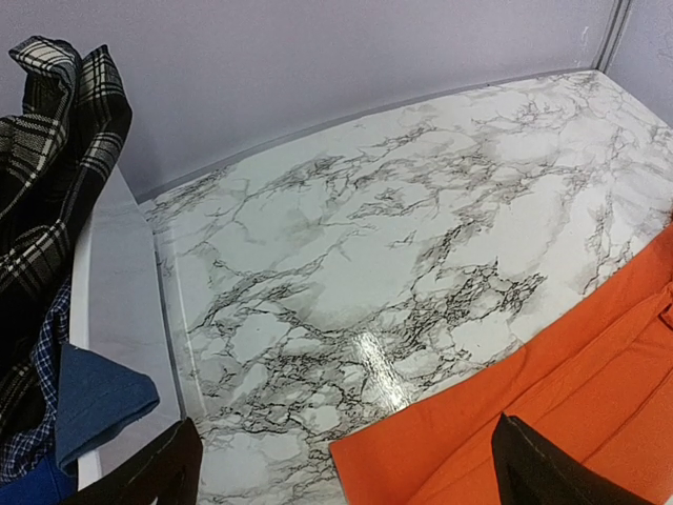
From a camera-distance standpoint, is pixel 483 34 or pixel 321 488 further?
pixel 483 34

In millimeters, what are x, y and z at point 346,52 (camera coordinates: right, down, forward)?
(4, -273, 413)

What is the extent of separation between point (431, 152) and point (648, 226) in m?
0.318

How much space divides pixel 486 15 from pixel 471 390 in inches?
20.92

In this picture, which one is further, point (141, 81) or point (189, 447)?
point (141, 81)

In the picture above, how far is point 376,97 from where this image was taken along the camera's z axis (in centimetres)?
49.1

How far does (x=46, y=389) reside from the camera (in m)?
0.135

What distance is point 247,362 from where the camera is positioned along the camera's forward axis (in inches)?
11.86

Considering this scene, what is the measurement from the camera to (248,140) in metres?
0.459

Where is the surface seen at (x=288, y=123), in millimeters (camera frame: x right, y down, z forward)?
(-76, -189, 466)

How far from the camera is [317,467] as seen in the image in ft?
0.820

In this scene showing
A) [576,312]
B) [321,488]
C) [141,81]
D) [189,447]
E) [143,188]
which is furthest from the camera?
[143,188]

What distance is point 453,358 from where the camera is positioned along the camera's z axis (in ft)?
0.955

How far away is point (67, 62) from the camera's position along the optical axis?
0.464ft

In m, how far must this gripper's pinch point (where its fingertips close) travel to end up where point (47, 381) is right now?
0.166

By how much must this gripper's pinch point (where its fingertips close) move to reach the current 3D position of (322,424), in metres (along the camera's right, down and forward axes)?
(-0.018, 0.082, 0.176)

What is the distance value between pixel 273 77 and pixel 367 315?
0.312 metres

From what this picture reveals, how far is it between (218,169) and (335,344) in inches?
11.21

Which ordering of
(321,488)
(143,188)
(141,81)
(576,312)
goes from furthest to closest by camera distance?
(143,188)
(141,81)
(576,312)
(321,488)

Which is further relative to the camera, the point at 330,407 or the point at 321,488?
the point at 330,407

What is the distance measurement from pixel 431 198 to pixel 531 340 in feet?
0.621

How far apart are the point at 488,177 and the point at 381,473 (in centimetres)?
34.7

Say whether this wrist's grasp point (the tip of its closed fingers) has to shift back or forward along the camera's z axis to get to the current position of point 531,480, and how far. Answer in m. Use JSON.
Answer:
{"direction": "back", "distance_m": 0.025}

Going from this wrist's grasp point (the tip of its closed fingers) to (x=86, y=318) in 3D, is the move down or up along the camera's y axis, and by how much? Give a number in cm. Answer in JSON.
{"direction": "up", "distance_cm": 2.4}

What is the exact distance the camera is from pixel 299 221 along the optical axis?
38.3 centimetres

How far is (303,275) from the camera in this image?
34.6cm

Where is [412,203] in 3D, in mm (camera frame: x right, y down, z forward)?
(77, -62, 387)
